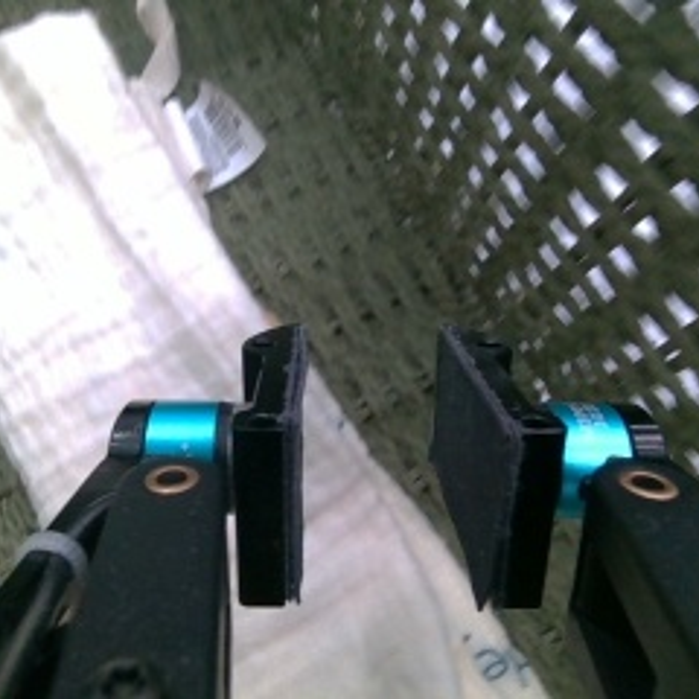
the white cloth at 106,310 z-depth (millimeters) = 184
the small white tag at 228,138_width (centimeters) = 1.9
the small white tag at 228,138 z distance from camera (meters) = 0.208
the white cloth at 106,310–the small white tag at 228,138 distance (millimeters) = 71
